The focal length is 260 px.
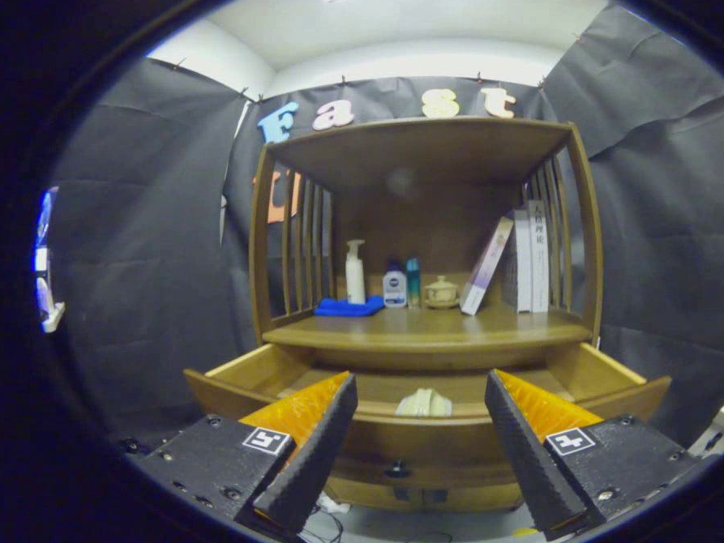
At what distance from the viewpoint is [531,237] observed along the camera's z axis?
0.442m

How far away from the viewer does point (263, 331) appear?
1.425ft

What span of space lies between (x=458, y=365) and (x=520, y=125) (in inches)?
19.99

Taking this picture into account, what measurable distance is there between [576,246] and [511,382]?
0.980m

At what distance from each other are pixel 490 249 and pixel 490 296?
203mm

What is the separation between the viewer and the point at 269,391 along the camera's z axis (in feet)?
1.246

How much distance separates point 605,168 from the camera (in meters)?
0.599

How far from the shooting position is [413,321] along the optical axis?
0.492 metres

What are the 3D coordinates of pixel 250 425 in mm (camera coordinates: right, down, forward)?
(-54, 73, 85)

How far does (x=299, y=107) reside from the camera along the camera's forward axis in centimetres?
120.8

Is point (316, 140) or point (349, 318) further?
point (349, 318)

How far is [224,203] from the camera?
121.2 centimetres

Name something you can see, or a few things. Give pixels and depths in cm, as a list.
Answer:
- wooden cabinet (585, 245): 27.8 cm

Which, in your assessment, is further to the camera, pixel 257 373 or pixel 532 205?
pixel 532 205

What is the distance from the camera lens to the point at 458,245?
25.47 inches

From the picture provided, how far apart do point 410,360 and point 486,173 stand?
51.1 centimetres

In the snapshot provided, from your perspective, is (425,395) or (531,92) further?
(531,92)

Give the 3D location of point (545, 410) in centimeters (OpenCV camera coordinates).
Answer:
(7.4, 7.2, 7.6)
